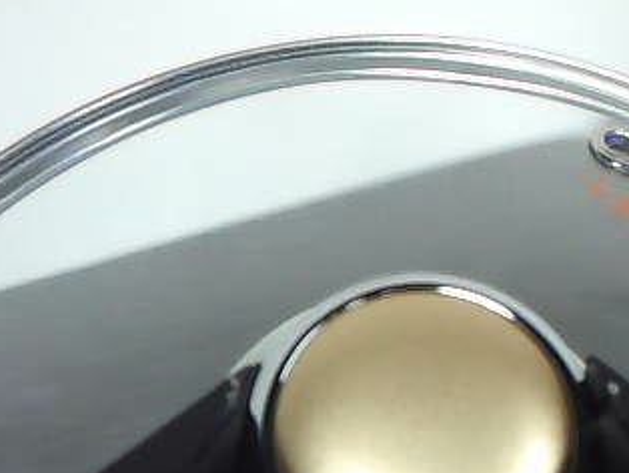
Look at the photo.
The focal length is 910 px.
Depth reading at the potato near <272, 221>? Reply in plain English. I don't see the potato anywhere in the frame.
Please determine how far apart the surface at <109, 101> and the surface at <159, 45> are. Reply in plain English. That's roughly 475mm.
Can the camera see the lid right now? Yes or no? Yes.
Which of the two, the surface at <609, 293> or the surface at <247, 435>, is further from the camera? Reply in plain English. It would be the surface at <609, 293>.
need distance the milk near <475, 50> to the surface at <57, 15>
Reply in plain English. I don't see the milk anywhere in the frame.
